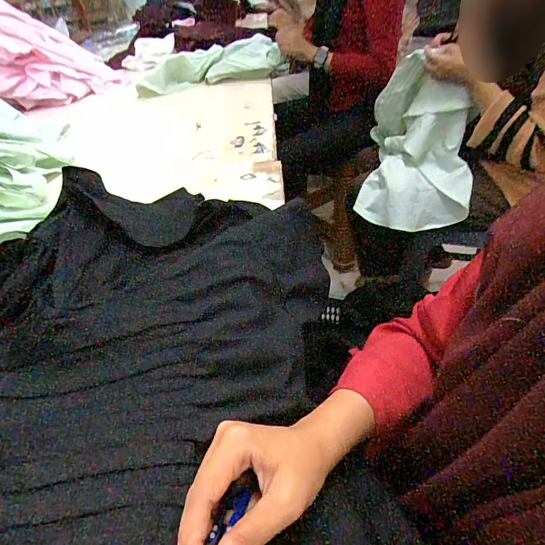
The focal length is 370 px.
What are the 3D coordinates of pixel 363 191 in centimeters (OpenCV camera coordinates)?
(23.6, -21.0, 95.6)

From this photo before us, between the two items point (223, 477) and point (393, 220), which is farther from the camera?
point (393, 220)

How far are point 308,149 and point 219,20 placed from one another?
0.941 metres

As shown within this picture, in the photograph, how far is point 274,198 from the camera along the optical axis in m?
0.626

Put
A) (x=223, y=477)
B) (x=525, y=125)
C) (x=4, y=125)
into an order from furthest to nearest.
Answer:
(x=4, y=125), (x=525, y=125), (x=223, y=477)

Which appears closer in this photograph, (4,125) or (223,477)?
(223,477)

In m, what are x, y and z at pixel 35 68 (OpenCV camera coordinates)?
(-0.737, -0.635, 1.137)

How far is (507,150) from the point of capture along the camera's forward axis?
794 millimetres

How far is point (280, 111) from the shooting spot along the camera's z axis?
3.480ft

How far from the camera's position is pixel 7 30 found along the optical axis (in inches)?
45.63

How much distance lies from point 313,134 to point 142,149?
0.556 meters

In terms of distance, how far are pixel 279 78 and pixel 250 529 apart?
1.484m

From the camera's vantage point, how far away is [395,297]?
3.387ft

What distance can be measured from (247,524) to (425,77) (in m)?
0.919

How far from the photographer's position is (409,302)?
1.035m

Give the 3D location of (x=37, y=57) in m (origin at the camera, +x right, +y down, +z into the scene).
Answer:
(-0.724, -0.662, 1.128)

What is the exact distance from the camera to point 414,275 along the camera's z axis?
3.321 ft

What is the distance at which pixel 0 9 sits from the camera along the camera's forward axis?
111.9cm

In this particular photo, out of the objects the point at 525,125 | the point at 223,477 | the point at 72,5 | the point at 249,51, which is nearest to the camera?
the point at 223,477

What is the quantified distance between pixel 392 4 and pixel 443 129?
0.412 m

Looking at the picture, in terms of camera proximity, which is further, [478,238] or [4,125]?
[4,125]

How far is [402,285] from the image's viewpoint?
102.3 cm

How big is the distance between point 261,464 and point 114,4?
8.078 feet
